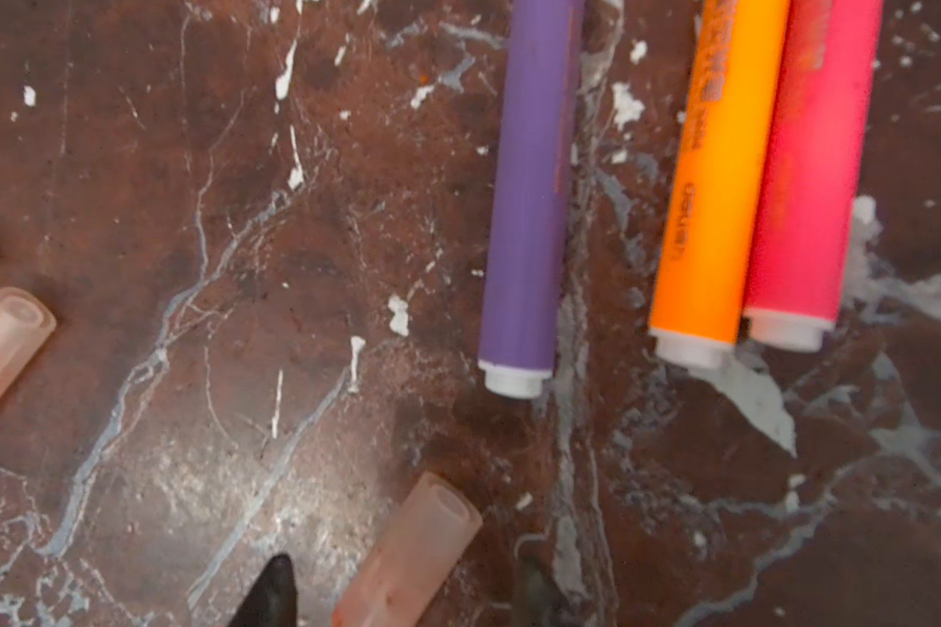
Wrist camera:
In this photo, the way the red-pink marker pen @ (826, 76) must go, left or right, to reach the short translucent pinkish-tan pen cap @ (426, 538) is left.
Looking at the orange pen @ (741, 24), you'd find the gripper off to the left in this shot.
Sliding the orange pen @ (741, 24) over to the short translucent pinkish-tan pen cap @ (426, 538) would move it in the image in this vertical direction: down.
Along the image's vertical axis, the short translucent pinkish-tan pen cap @ (426, 538) is displaced from the red-pink marker pen @ (826, 76) in this direction: down.
